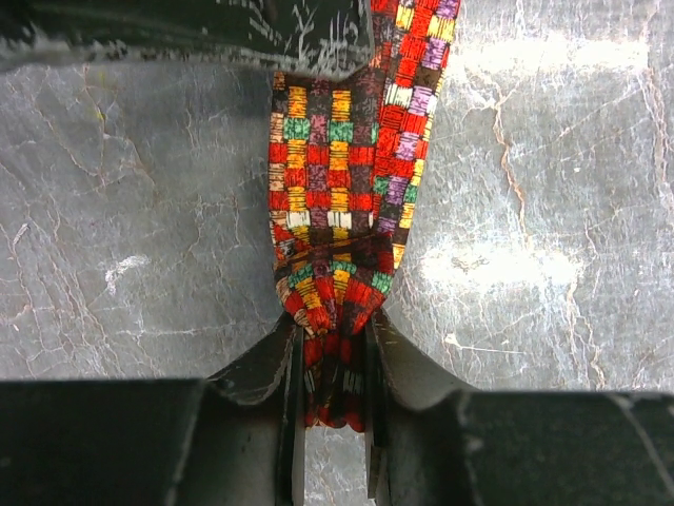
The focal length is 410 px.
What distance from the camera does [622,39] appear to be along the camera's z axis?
126 mm

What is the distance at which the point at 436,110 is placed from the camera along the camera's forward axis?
0.135m

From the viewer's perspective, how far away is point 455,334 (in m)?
0.156

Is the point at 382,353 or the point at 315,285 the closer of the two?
the point at 382,353

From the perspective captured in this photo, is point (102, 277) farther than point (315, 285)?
Yes

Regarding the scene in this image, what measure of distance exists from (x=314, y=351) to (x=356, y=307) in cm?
2.4

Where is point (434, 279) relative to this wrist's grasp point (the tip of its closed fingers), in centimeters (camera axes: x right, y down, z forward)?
(3.5, -0.9, 0.1)

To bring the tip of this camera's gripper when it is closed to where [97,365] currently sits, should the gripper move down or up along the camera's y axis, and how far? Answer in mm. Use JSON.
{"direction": "down", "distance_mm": 27}

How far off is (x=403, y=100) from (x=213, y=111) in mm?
64

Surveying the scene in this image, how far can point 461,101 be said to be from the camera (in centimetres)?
13.4

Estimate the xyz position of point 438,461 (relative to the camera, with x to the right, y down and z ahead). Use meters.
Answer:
(0.007, 0.016, 0.031)

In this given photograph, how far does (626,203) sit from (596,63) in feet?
0.154

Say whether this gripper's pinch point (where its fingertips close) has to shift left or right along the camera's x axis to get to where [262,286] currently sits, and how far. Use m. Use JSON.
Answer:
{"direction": "left", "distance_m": 0.028}

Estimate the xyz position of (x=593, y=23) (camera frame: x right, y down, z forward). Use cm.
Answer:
(7.7, -7.1, 12.6)

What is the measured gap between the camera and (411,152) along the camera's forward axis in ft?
0.425

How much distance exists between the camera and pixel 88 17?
62mm

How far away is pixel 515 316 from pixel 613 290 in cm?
3.5

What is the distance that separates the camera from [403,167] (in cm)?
13.1

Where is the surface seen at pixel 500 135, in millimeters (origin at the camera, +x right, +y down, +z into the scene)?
(52, -39, 136)

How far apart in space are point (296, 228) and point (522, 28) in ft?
0.309

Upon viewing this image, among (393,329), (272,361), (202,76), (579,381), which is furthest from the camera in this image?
(579,381)

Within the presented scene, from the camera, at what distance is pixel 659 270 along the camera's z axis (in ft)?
0.473

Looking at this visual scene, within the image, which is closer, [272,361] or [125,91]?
[272,361]

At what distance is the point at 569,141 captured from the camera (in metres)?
0.135

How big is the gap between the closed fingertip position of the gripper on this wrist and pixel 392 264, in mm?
32

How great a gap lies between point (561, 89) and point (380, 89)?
60 millimetres

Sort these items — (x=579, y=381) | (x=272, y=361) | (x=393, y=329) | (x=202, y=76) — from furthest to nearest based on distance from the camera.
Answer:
(x=579, y=381), (x=202, y=76), (x=393, y=329), (x=272, y=361)
